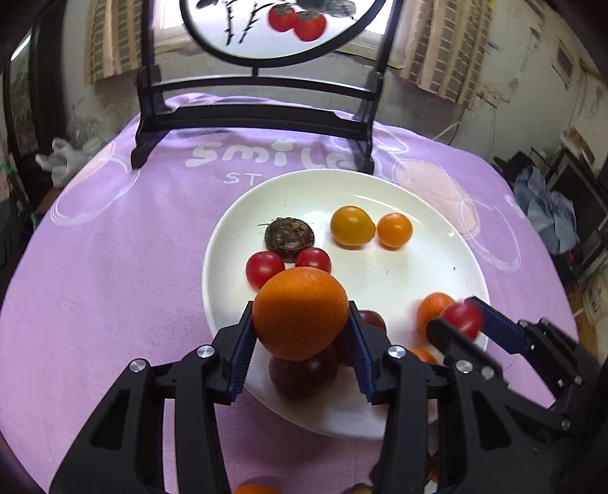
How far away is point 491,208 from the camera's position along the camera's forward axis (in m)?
0.313

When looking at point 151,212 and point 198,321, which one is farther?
point 151,212

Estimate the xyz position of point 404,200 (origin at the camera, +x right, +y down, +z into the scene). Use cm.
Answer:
(11.8, -5.7, 24.5)

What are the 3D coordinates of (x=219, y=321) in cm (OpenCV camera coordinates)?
(-5.1, 4.4, 13.4)

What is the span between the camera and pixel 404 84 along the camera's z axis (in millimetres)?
709

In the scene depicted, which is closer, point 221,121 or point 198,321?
point 198,321

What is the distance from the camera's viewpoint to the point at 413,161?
0.346 metres

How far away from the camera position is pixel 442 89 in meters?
0.555

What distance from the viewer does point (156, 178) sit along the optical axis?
0.814 feet

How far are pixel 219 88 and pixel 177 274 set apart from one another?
0.907 m

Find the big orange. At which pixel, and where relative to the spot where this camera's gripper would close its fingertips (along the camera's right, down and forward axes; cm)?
(300,314), offset (0.0, -1.0, -4.0)

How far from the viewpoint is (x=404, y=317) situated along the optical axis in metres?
0.180

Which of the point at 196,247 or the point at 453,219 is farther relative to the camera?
the point at 453,219

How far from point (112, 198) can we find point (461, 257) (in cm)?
41.0

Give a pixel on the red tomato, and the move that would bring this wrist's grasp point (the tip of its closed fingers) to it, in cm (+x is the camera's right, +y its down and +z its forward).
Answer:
(462, 319), offset (9.1, 0.4, -2.6)

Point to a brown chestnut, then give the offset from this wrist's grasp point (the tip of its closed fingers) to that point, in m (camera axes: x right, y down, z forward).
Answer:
[289,236], offset (-0.009, -0.047, 0.060)

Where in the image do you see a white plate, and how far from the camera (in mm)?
[380, 274], 205 mm

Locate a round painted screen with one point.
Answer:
(266,32)

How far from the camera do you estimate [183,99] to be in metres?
0.374

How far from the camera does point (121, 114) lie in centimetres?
70.6

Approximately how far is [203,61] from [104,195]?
798 mm

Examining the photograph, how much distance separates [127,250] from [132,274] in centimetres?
3.0
